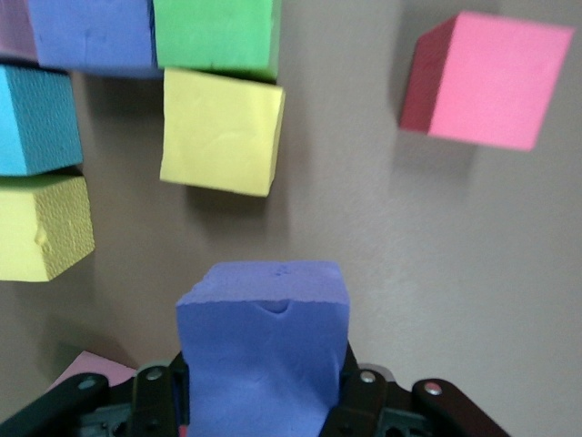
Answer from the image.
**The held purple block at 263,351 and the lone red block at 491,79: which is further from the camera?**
Farther: the lone red block

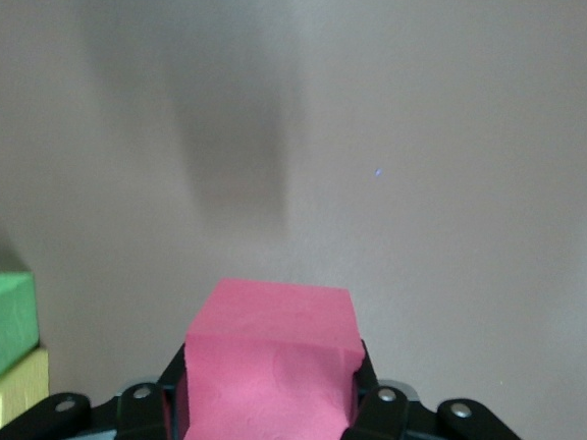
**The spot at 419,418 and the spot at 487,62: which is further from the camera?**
Farther: the spot at 487,62

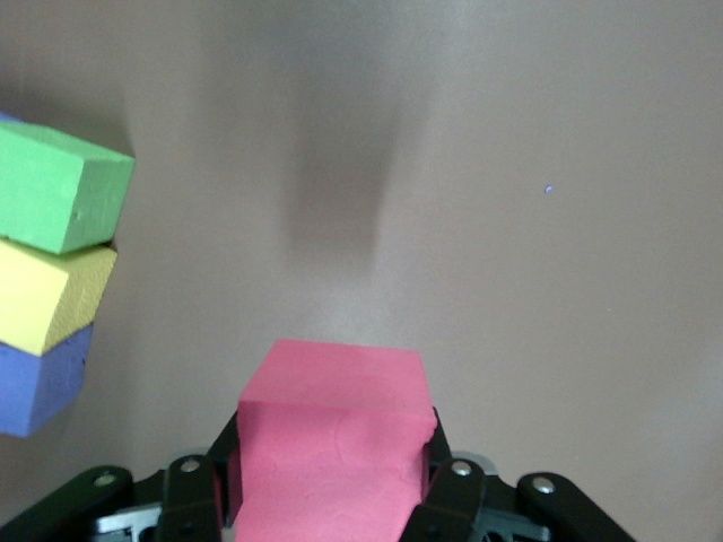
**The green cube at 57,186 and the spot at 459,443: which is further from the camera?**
Farther: the spot at 459,443

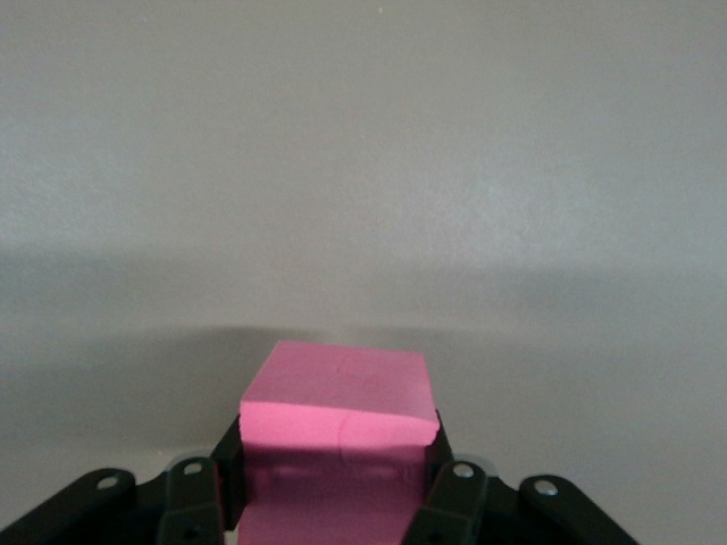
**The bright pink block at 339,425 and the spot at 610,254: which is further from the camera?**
Farther: the spot at 610,254

